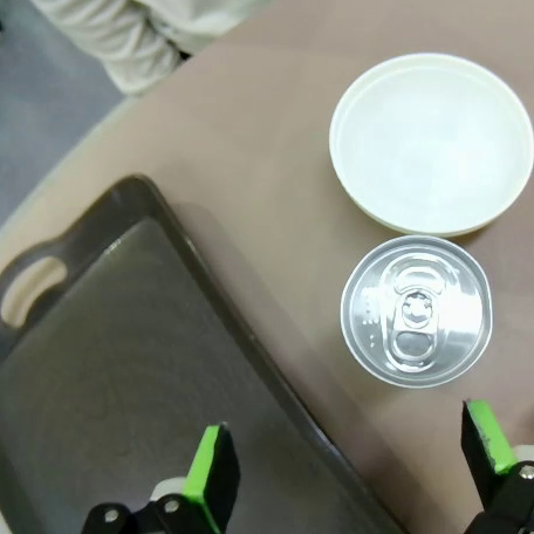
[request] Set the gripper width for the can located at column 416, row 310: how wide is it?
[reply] 4.9 cm
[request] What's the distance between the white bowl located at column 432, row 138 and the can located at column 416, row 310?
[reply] 11.9 cm
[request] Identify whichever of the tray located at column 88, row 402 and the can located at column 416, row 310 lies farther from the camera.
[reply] the tray
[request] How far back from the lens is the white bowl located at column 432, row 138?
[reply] 21.6 cm
